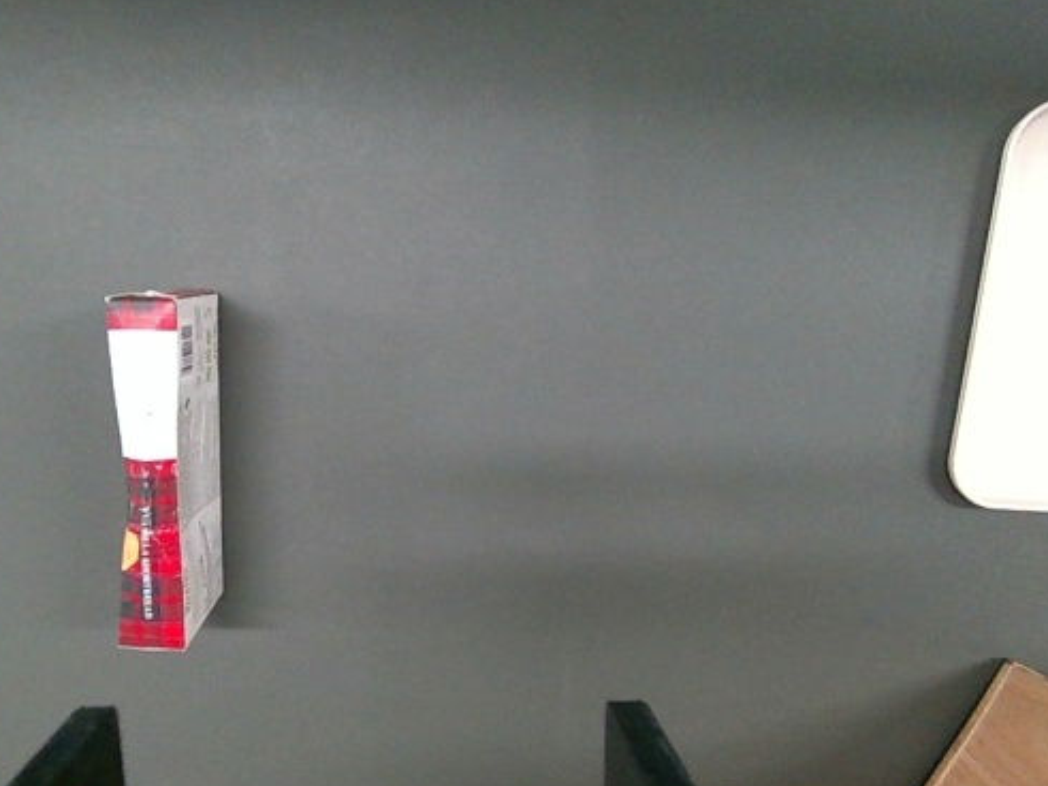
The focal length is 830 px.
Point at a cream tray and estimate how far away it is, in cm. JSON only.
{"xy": [1036, 308], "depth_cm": 52.5}
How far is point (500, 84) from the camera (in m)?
0.497
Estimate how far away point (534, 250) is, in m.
0.518
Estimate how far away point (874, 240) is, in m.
0.518
